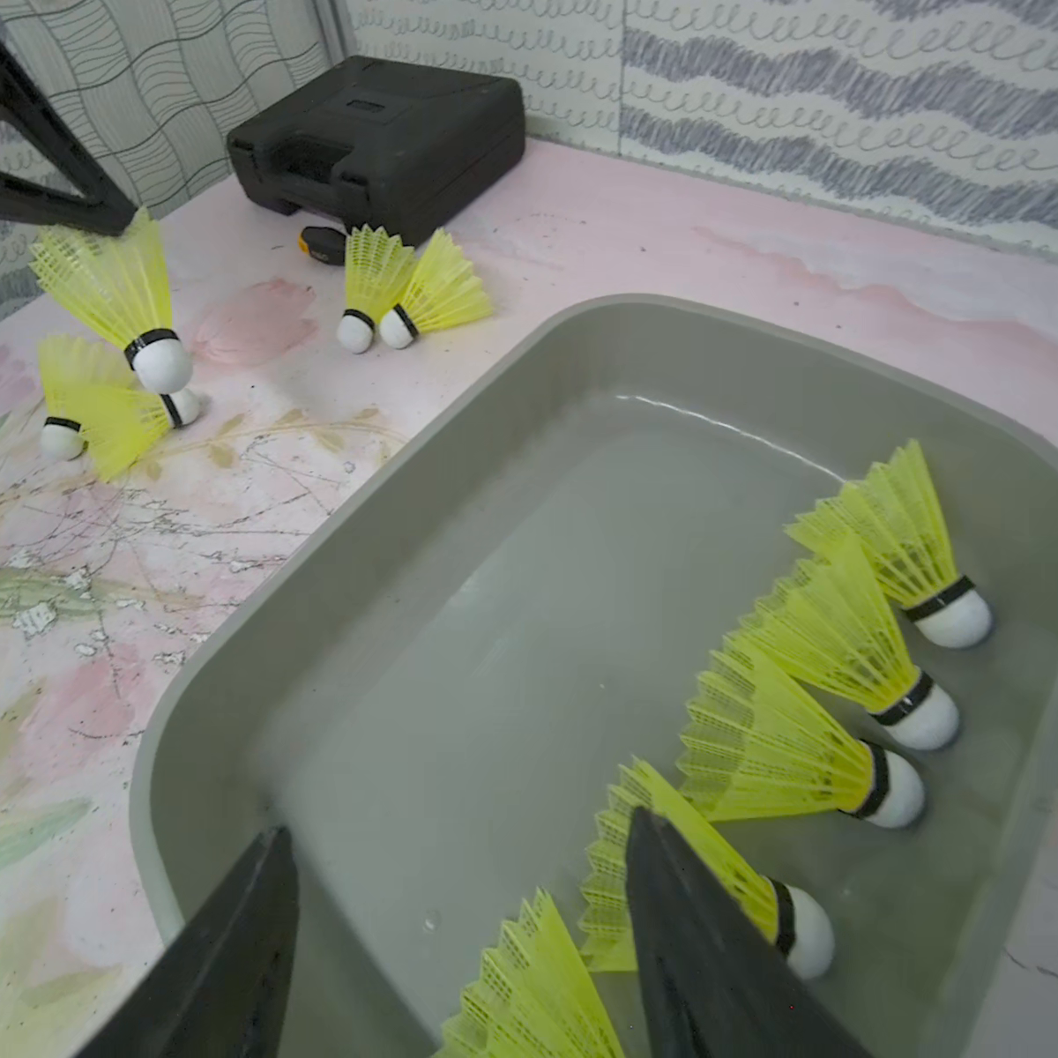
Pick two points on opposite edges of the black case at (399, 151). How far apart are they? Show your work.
True span ≈ 26.2 cm
Endpoints: (236, 127), (509, 168)
Span in the image = sqrt((509 - 236)^2 + (168 - 127)^2) = 276 px
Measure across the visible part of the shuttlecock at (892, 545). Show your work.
True span ≈ 7.8 cm
Endpoints: (849, 481), (959, 647)
Span in the image = sqrt((959 - 849)^2 + (647 - 481)^2) = 199 px
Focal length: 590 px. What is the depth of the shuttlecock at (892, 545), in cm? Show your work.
Depth = focal length * true span / span in the image = 590 * 7.8 / 199 = 23.1 cm
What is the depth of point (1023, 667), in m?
0.22
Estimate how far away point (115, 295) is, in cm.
28.3
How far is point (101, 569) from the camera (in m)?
0.37
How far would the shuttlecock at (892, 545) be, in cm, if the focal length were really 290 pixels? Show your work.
Depth = focal length * true span / span in the image = 290 * 7.8 / 199 = 11.4 cm
